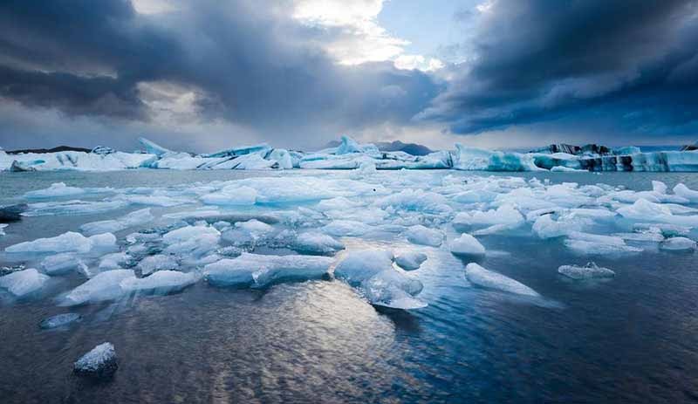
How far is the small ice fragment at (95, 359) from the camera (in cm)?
246.5
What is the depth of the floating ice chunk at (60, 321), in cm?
313.1
